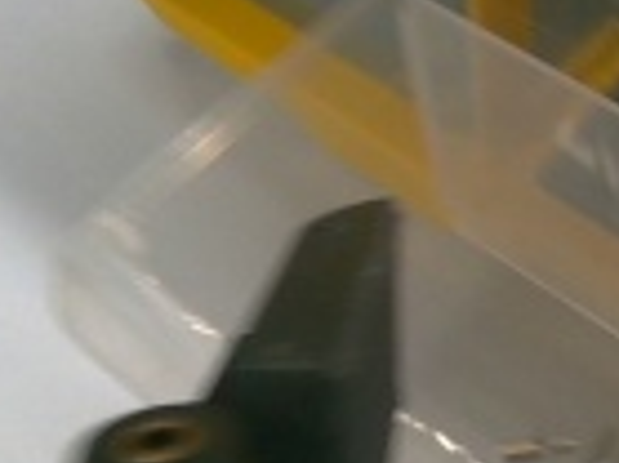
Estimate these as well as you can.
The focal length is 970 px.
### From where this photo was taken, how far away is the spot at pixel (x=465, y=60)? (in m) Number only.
0.172

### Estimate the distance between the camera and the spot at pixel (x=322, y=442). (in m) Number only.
0.076

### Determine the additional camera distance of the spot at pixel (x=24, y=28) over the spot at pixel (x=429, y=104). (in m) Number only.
0.146

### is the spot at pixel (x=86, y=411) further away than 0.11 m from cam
Yep

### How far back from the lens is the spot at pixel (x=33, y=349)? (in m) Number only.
0.269

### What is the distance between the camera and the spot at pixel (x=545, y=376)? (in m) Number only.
0.232

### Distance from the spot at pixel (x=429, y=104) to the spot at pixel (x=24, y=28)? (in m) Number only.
0.190

